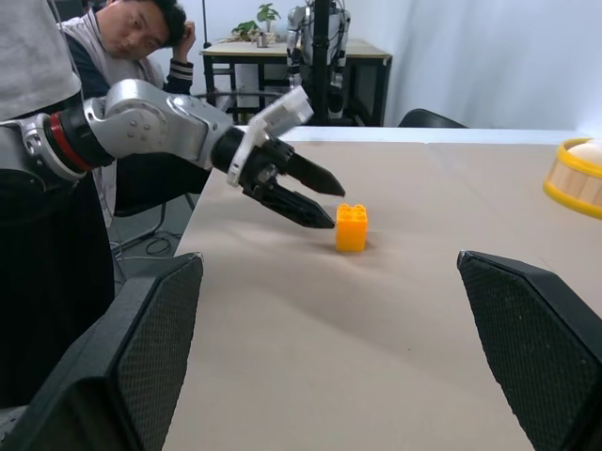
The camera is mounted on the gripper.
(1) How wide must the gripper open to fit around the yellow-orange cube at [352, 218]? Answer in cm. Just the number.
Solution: 3.0
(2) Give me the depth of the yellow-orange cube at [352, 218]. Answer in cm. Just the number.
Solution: 36.5
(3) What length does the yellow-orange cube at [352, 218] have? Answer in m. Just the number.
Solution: 0.044
